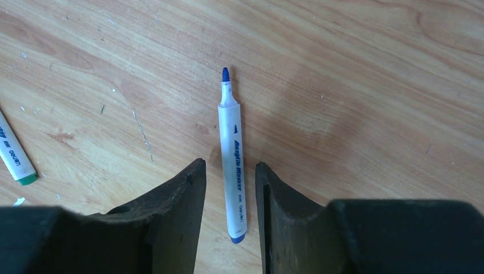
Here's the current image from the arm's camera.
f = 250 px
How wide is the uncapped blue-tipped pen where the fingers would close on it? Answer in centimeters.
1.3 centimeters
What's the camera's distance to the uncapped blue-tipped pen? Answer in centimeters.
14.8 centimeters
